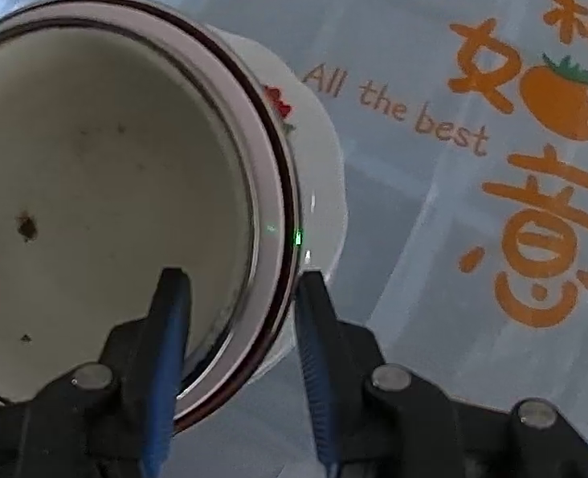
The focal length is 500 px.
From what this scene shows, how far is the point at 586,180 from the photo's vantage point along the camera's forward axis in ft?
0.771

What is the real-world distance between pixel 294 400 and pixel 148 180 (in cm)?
12.6

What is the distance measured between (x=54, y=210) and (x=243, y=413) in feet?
0.417

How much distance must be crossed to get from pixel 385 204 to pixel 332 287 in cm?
4.8

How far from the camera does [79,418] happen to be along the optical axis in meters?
0.070

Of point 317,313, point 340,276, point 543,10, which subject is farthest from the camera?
point 543,10

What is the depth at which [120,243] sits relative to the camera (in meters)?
0.155

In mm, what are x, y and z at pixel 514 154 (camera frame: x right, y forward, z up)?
(118, 240, 40)

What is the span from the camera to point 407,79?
0.252 meters

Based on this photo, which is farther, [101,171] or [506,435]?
[101,171]

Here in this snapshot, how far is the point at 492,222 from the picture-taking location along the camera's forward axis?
23.3 cm

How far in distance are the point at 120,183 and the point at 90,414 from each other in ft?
0.311

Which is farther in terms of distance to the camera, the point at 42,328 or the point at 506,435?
the point at 42,328

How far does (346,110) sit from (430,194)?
62 millimetres

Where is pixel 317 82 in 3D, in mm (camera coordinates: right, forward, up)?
(14, 254, 83)

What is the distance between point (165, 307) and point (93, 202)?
6.8 centimetres

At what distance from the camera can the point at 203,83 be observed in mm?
112

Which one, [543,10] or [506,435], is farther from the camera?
[543,10]

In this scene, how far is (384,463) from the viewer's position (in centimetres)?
7.4

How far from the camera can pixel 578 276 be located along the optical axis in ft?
0.735

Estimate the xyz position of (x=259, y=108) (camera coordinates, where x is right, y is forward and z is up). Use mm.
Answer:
(-8, 115, 31)

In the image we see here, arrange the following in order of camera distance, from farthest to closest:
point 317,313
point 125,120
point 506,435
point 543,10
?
point 543,10 → point 125,120 → point 317,313 → point 506,435

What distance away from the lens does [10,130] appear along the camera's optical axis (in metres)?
0.134
